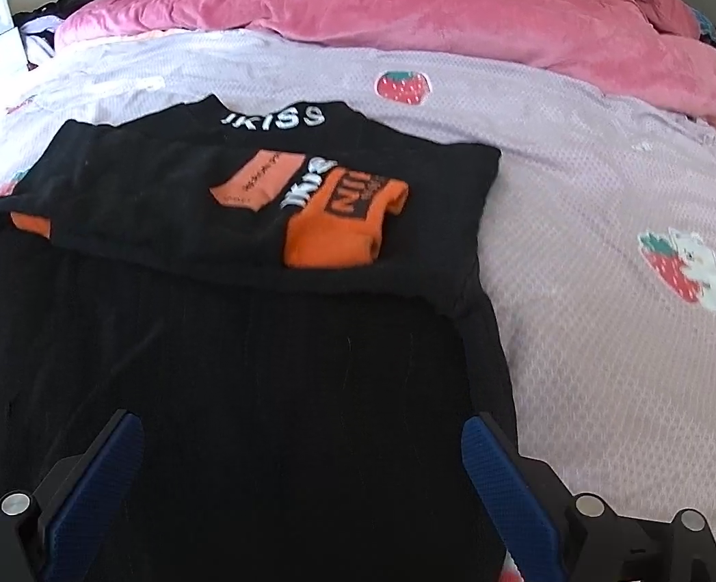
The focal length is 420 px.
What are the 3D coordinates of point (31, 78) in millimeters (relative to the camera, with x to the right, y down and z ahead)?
(-687, -479, 618)

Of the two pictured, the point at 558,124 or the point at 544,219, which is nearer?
the point at 544,219

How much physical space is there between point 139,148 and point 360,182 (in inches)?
7.61

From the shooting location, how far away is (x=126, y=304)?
0.200 metres

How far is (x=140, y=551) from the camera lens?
119 millimetres

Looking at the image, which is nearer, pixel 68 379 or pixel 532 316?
pixel 68 379

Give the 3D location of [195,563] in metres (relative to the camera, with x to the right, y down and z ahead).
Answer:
(-0.056, 0.099, 0.120)

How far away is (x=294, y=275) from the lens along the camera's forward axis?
214mm

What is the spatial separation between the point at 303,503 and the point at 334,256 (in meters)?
0.126

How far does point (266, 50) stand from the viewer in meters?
0.503

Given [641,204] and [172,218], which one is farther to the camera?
[641,204]

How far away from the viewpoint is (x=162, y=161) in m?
0.291

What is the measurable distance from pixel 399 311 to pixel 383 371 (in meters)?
0.034

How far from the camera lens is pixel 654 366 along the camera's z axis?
0.185 m

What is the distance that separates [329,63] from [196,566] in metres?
0.508

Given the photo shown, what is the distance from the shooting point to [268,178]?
0.280 metres

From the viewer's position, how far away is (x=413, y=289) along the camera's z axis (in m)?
0.203

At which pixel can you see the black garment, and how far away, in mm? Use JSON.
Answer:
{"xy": [251, 345], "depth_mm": 185}

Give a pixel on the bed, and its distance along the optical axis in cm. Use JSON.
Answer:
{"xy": [613, 182], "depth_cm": 30.5}
